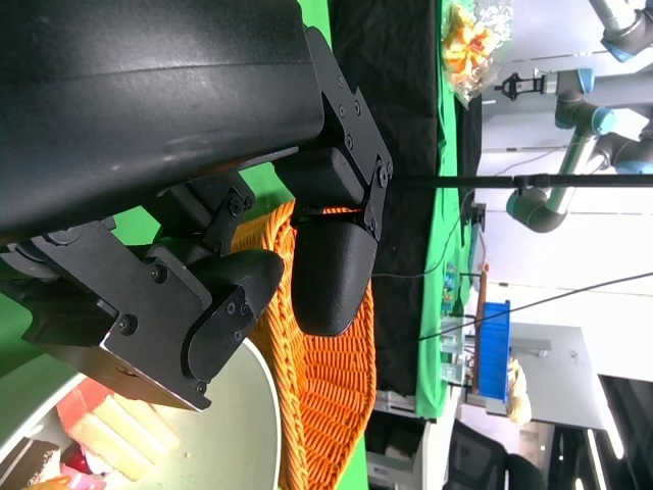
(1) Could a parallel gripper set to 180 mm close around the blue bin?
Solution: Yes.
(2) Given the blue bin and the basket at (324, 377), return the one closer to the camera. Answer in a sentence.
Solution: The closer one is the basket.
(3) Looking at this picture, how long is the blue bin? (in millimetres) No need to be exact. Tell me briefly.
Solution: About 259 mm.
